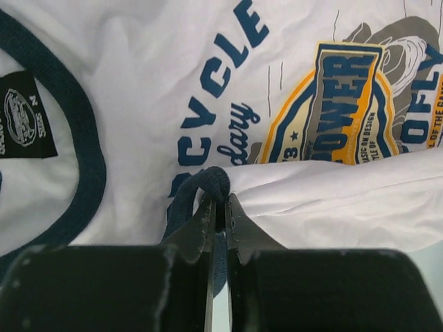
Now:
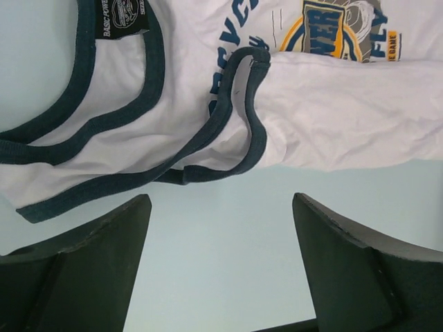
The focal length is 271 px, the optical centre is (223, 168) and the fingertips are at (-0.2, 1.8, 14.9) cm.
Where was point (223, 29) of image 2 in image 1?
[187, 114]
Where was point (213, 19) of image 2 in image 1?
[171, 99]
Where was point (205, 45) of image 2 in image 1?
[158, 143]
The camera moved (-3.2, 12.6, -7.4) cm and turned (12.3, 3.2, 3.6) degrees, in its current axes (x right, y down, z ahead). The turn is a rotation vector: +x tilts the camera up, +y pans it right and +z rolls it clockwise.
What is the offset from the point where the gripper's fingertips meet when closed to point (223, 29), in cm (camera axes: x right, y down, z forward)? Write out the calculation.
In image 1: (187, 114)
Lens distortion: small
With the camera's turn undone = (187, 114) rotated by (-12.3, -3.2, -3.6) degrees = (171, 175)
Shift in y = 175 − 29 = 146 px
Pixels from centre = 175 − 168 = 7 px
Depth = (focal length × move down − pixels from centre × move ahead) ÷ shift = (271 × 12.6 − 7 × (-7.4)) ÷ 146 = (3414.6 − (-51.8)) ÷ 146 = 3466.4 ÷ 146 = 23.7 cm
Right of the camera = (x − centre x) × depth ÷ focal length = (223 − 223) × 23.7 ÷ 271 = 0.0 cm
Down from the camera = (y − centre y) × depth ÷ focal length = (29 − 168) × 23.7 ÷ 271 = -12.2 cm
Offset = (right, down, depth) − fingertips = (0.0, -12.2, 23.7) − (-0.2, 1.8, 14.9) = (0.2, -14.0, 8.8) cm
Would closing now pinch that exact spot? no
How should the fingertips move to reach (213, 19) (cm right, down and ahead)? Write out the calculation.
In image 1: (171, 99)
Lens distortion: small
With the camera's turn undone = (171, 99) rotated by (-12.3, -3.2, -3.6) degrees = (154, 162)
Shift in y = 162 − 19 = 143 px
Pixels from centre = 162 − 168 = -6 px
Depth = (focal length × move down − pixels from centre × move ahead) ÷ shift = (271 × 12.6 − (-6) × (-7.4)) ÷ 143 = (3414.6 − 44.4) ÷ 143 = 3370.2 ÷ 143 = 23.6 cm
Right of the camera = (x − centre x) × depth ÷ focal length = (213 − 223) × 23.6 ÷ 271 = -0.9 cm
Down from the camera = (y − centre y) × depth ÷ focal length = (19 − 168) × 23.6 ÷ 271 = -13.0 cm
Offset = (right, down, depth) − fingertips = (-0.9, -13.0, 23.6) − (-0.2, 1.8, 14.9) = (-0.7, -14.8, 8.7) cm
Would closing now pinch that exact spot? no
